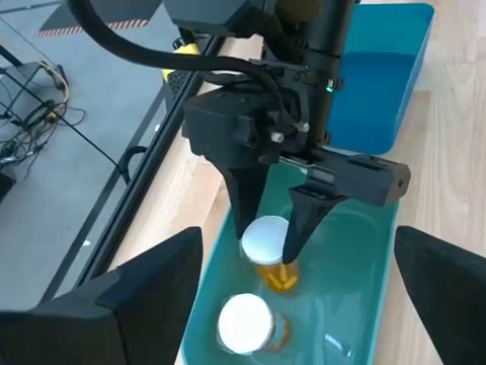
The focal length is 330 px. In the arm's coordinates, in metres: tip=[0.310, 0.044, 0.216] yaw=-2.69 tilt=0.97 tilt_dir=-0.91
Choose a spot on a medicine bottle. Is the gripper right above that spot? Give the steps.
Medicine bottle: pixel (268, 243)
Going straight down, the gripper lands at: (356, 341)
Gap right in the image: about -0.055 m
Gap up in the image: about 0.063 m
Image right, in the arm's axes = (cos(yaw), sin(yaw)) = (cos(-2.69), sin(-2.69)) = (-0.900, -0.436)
Image up, in the arm's axes = (-sin(yaw), cos(yaw)) = (0.436, -0.900)
Move = gap right * image right + gap up * image up = -0.055 * (-0.900, -0.436) + 0.063 * (0.436, -0.900) = (0.077, -0.033) m
Goal = tip + move = (0.310, 0.044) + (0.077, -0.033) = (0.387, 0.011) m
Length of the move = sqrt(0.077^2 + (-0.033)^2) = 0.084 m
Lined up (within 0.02 m)? 0.084 >= 0.02, so no
